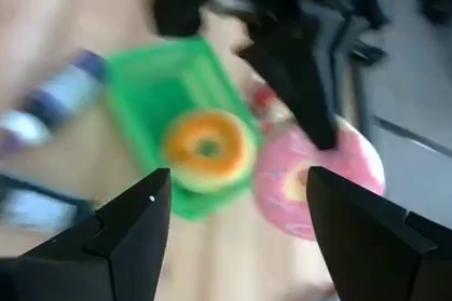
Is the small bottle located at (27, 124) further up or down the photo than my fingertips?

up

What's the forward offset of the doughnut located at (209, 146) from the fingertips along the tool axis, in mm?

208 millimeters

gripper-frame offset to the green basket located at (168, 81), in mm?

left: 60 millimeters, down: 32 millimeters, forward: 275 millimeters

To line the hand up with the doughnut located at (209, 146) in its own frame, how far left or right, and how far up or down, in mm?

left: 15 millimeters, down: 79 millimeters

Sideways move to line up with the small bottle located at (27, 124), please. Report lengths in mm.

left: 153 millimeters

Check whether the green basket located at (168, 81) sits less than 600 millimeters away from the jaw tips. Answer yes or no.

yes

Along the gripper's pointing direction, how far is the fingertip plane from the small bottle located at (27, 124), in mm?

154 millimeters

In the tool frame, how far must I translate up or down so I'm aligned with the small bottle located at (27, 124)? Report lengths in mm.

down: 37 millimeters

